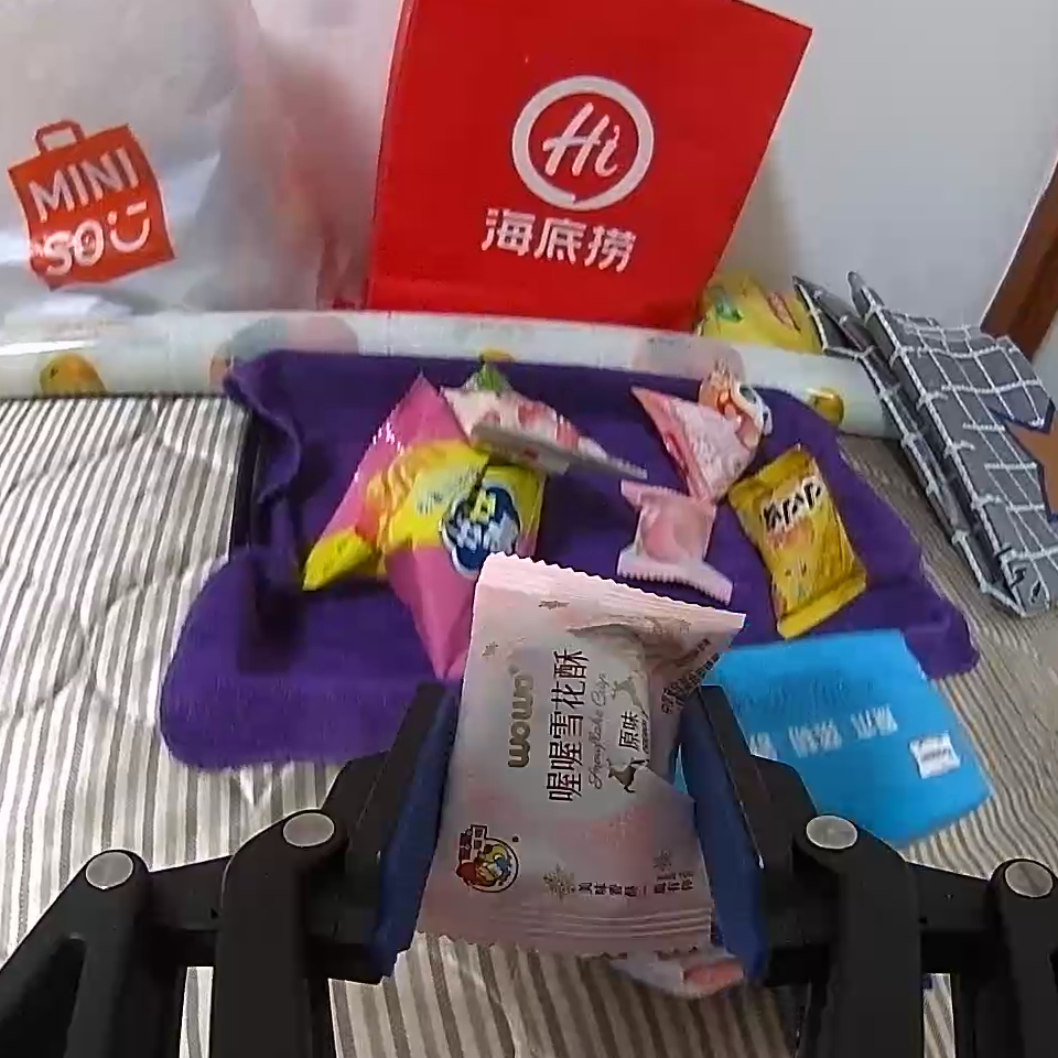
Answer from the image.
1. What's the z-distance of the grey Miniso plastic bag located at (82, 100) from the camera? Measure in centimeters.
Approximately 21.1 cm.
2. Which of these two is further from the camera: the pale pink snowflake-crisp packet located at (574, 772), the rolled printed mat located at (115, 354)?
The rolled printed mat, I'd say.
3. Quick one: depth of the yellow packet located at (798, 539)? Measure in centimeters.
Approximately 31.5 cm.
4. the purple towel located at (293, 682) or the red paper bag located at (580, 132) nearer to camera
Closer: the purple towel
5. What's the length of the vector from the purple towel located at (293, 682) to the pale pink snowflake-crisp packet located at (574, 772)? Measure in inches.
Around 4.8 in, point to point.
